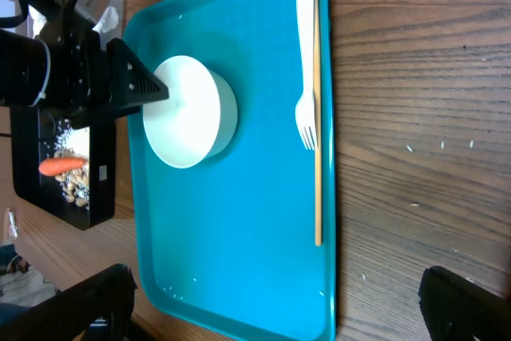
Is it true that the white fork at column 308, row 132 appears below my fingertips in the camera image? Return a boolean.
False.

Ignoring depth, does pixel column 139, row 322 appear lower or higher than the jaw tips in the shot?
In the shot, pixel column 139, row 322 appears lower than the jaw tips.

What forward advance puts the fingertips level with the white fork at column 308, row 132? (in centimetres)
I'd say 21.1 centimetres.

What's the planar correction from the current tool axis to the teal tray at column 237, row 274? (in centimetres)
Move 4.8 centimetres to the left and 19.9 centimetres down.

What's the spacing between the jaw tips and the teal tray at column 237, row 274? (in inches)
11.7 inches, roughly.

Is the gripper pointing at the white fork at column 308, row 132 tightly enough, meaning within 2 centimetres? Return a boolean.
false

